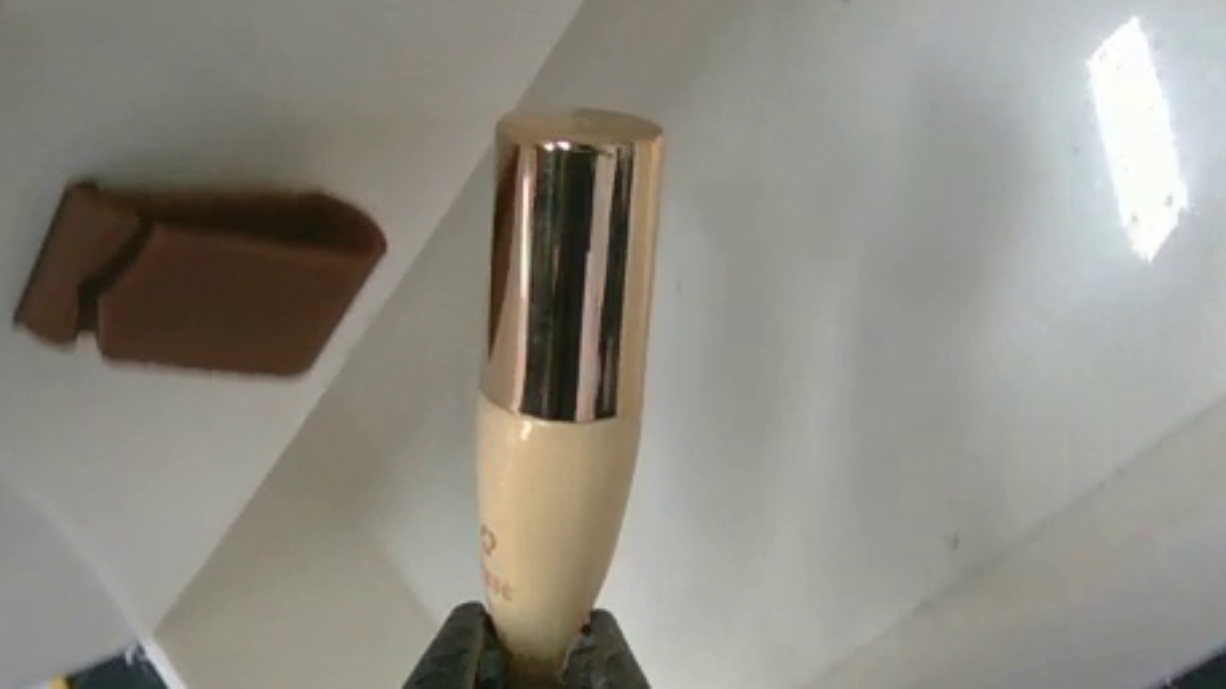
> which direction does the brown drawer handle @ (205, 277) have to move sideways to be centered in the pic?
right
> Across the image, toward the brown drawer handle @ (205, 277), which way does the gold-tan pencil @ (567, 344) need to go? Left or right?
left
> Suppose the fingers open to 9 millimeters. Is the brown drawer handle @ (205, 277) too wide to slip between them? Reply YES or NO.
YES
